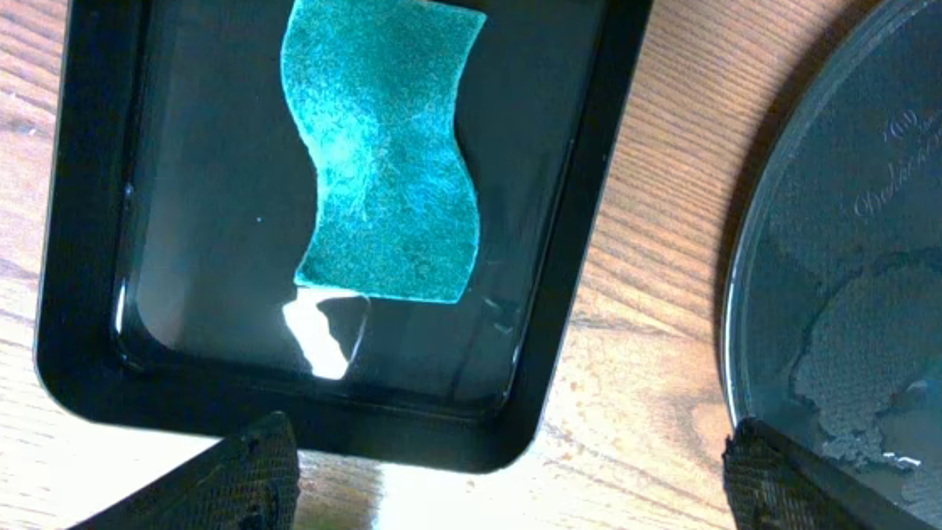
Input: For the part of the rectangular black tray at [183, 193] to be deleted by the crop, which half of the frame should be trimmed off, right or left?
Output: left
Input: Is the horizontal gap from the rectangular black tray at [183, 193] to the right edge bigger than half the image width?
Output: yes
